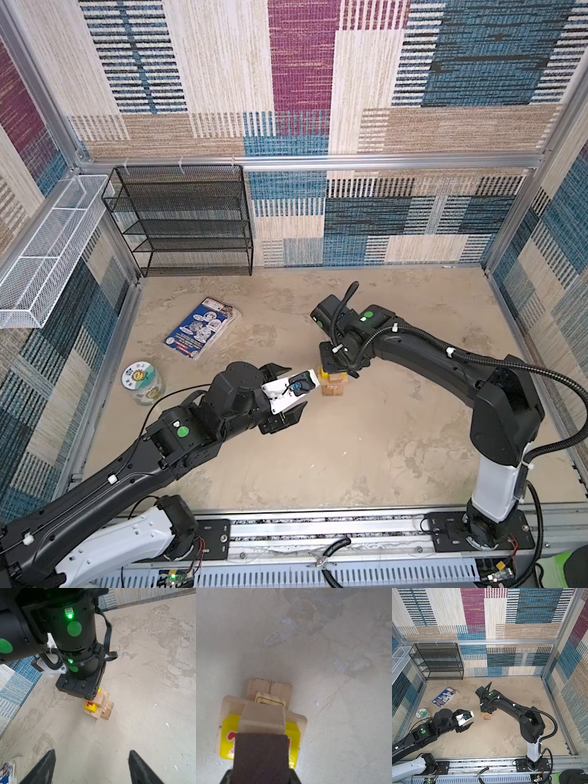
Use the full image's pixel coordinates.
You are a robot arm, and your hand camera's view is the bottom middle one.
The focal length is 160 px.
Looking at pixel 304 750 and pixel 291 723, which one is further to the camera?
pixel 304 750

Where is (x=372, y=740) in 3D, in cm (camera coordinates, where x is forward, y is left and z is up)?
(21.6, -9.1, -6.2)

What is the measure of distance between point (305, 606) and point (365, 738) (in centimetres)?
16.3

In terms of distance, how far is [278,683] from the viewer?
176 mm

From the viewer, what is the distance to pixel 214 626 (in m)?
0.171

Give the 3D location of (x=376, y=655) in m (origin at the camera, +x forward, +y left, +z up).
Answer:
(0.203, -0.088, 0.032)

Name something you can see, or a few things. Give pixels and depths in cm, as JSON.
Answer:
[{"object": "dark brown cube", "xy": [260, 763], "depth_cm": 8.3}]

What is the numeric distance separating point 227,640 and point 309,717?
0.131 m

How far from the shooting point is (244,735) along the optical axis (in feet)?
0.283

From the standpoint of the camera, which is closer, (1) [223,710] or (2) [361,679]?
(1) [223,710]

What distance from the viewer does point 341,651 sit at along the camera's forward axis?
0.644ft

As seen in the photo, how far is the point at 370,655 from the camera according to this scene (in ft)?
0.662

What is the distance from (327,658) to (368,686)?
5.7 centimetres

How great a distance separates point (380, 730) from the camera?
0.215 metres

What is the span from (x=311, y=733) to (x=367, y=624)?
0.433 ft

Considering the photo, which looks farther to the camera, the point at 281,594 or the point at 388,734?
the point at 388,734

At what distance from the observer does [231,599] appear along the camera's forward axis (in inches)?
6.71

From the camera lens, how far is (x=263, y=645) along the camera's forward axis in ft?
0.597
